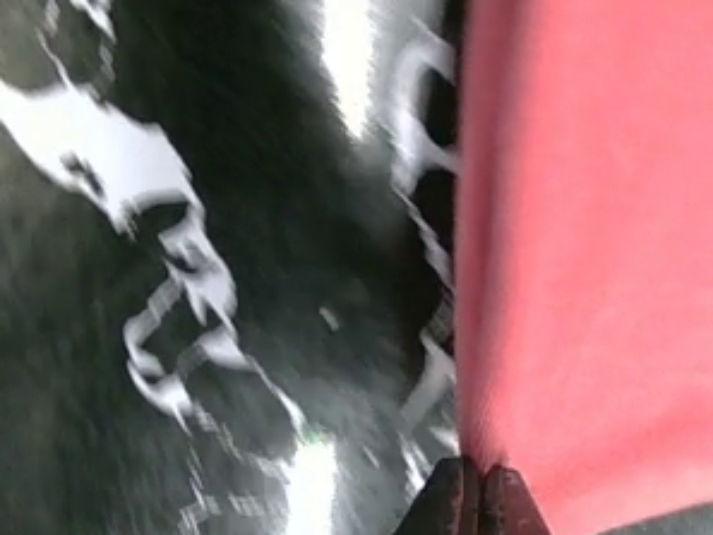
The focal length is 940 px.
Q: Straight-line distance, the spot at pixel (507, 404) to the spot at pixel (668, 236)? Report lengths in cm. Return JSON.
A: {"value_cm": 4.2}
Q: How much more depth does the spot at pixel (668, 236) have than the spot at pixel (75, 176)? Report lengths in cm. Return JSON.
A: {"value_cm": 2.1}
Q: For this image, determine the depth of the spot at pixel (507, 404). Report lengths in cm. Return JSON.
A: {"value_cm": 16.9}
Q: Compute the norm of the vector from the spot at pixel (579, 500) to the spot at pixel (75, 176). Report lengths in cm. Return JSON.
A: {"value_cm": 11.3}
